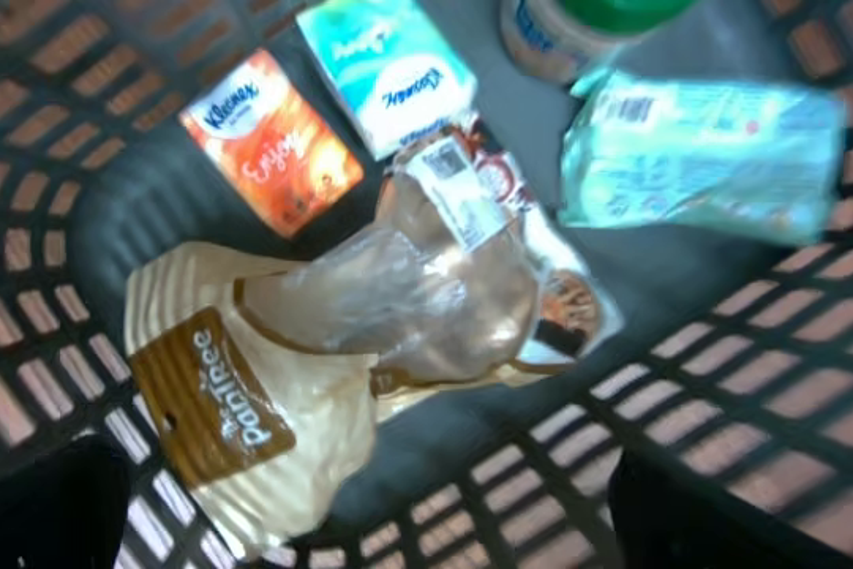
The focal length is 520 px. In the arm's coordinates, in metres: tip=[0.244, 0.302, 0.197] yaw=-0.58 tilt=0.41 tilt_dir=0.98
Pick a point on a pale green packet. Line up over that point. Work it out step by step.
Pale green packet: pixel (702, 150)
Going straight down, the gripper lands at: (362, 350)
Offset right in the image ≈ 0.161 m
Offset up in the image ≈ 0.092 m
Image right, in the arm's axes = (cos(yaw), sin(yaw)) = (cos(-0.58), sin(-0.58)) = (0.836, -0.548)
Image up, in the arm's axes = (-sin(yaw), cos(yaw)) = (0.548, 0.836)
Move = offset right · image right + offset up · image up = 0.161 · (0.836, -0.548) + 0.092 · (0.548, 0.836) = (0.185, -0.011) m
New position = tip + move = (0.244, 0.302) + (0.185, -0.011) = (0.429, 0.291) m
Distance to move = √(0.185² + (-0.011)²) = 0.185 m
Lined up to begin with (within 0.02 m)? 0.185 ≥ 0.02, so no
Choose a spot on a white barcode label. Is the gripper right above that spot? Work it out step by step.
White barcode label: pixel (458, 179)
Going straight down, the gripper lands at: (362, 350)
Offset right in the image ≈ 0.043 m
Offset up in the image ≈ 0.075 m
Image right, in the arm's axes = (cos(yaw), sin(yaw)) = (cos(-0.58), sin(-0.58)) = (0.836, -0.548)
Image up, in the arm's axes = (-sin(yaw), cos(yaw)) = (0.548, 0.836)
Move = offset right · image right + offset up · image up = 0.043 · (0.836, -0.548) + 0.075 · (0.548, 0.836) = (0.077, 0.039) m
New position = tip + move = (0.244, 0.302) + (0.077, 0.039) = (0.321, 0.341) m
Distance to move = √(0.077² + 0.039²) = 0.086 m
Lined up (within 0.02 m)? 0.086 ≥ 0.02, so no
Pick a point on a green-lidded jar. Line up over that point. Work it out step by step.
Green-lidded jar: pixel (593, 24)
Going straight down, the gripper lands at: (362, 350)
Offset right in the image ≈ 0.088 m
Offset up in the image ≈ 0.130 m
Image right, in the arm's axes = (cos(yaw), sin(yaw)) = (cos(-0.58), sin(-0.58)) = (0.836, -0.548)
Image up, in the arm's axes = (-sin(yaw), cos(yaw)) = (0.548, 0.836)
Move = offset right · image right + offset up · image up = 0.088 · (0.836, -0.548) + 0.130 · (0.548, 0.836) = (0.145, 0.060) m
New position = tip + move = (0.244, 0.302) + (0.145, 0.060) = (0.389, 0.362) m
Distance to move = √(0.145² + 0.060²) = 0.157 m
Lined up to begin with (within 0.02 m)? 0.157 ≥ 0.02, so no
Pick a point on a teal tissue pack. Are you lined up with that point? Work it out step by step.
Teal tissue pack: pixel (387, 71)
Going straight down, the gripper lands at: (362, 350)
Offset right in the image ≈ 0.010 m
Offset up in the image ≈ 0.124 m
Image right, in the arm's axes = (cos(yaw), sin(yaw)) = (cos(-0.58), sin(-0.58)) = (0.836, -0.548)
Image up, in the arm's axes = (-sin(yaw), cos(yaw)) = (0.548, 0.836)
Move = offset right · image right + offset up · image up = 0.010 · (0.836, -0.548) + 0.124 · (0.548, 0.836) = (0.076, 0.098) m
New position = tip + move = (0.244, 0.302) + (0.076, 0.098) = (0.320, 0.400) m
Distance to move = √(0.076² + 0.098²) = 0.124 m
Lined up (within 0.02 m)? 0.124 ≥ 0.02, so no
